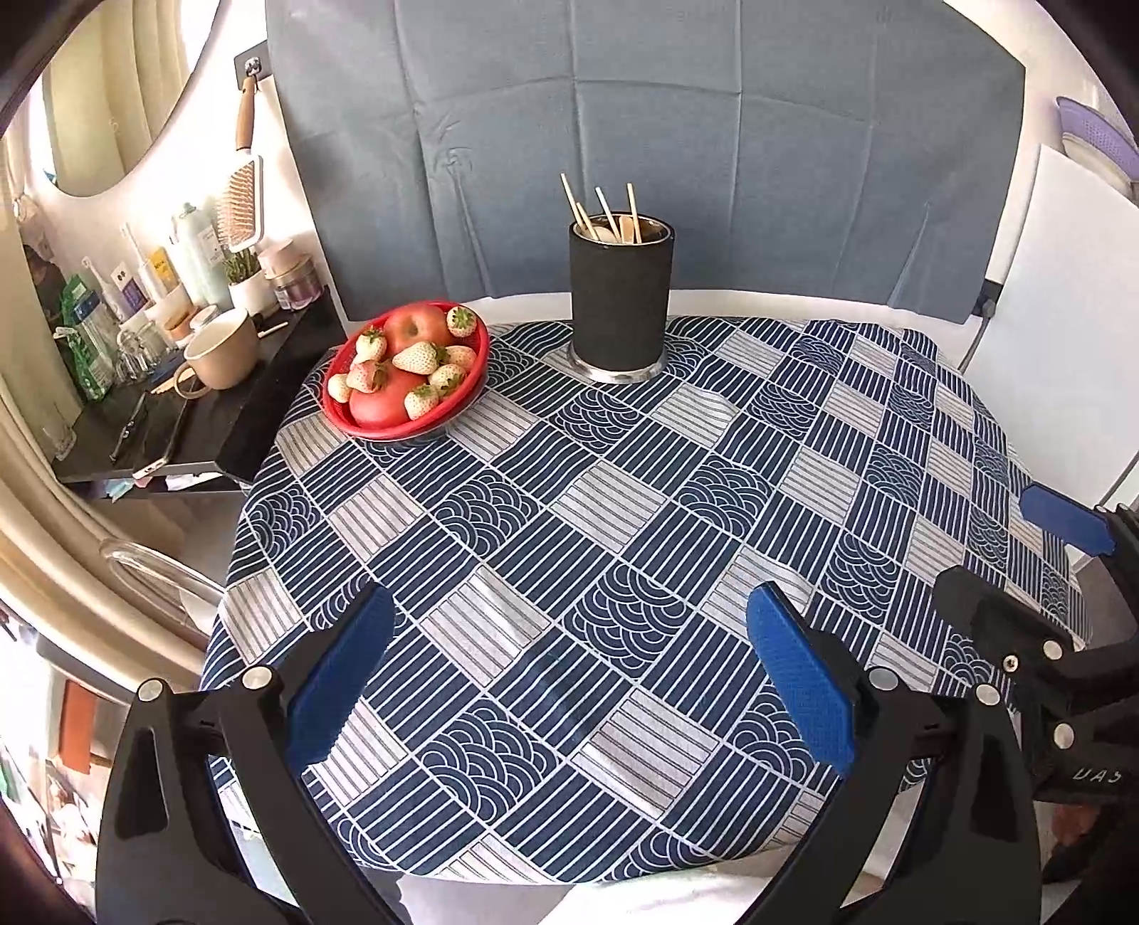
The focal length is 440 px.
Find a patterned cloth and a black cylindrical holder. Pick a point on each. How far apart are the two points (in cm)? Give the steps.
Patterned cloth: pixel (571, 711), depth: about 26.3 cm
Black cylindrical holder: pixel (618, 284), depth: about 39.4 cm
Difference across the image: about 34.3 cm
Depth difference = 39.4 - 26.3 = 13.1 cm
Straight-line distance = sqrt(difference across the image^2 + depth difference^2) = sqrt(34.3^2 + 13.1^2) = 36.7 cm
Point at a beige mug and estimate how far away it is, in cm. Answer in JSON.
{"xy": [219, 354], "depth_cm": 37.4}
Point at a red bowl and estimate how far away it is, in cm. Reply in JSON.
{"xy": [338, 413], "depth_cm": 39.0}
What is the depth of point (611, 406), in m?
0.455
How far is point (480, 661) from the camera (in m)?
0.290
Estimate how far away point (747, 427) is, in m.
0.428
